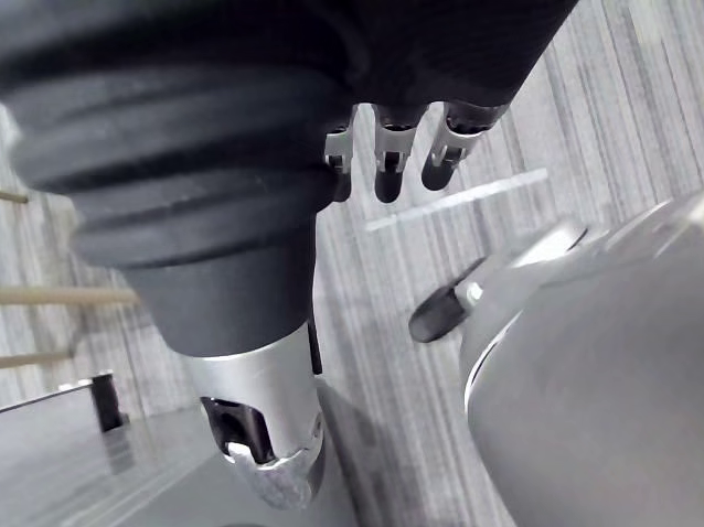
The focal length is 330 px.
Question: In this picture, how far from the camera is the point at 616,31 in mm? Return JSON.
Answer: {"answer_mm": 595}

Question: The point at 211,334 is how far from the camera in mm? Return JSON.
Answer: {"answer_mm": 60}

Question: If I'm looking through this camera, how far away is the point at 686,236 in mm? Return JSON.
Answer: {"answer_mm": 83}

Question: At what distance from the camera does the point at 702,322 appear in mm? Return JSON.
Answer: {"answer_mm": 71}

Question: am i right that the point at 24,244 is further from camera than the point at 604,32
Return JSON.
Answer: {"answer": true}

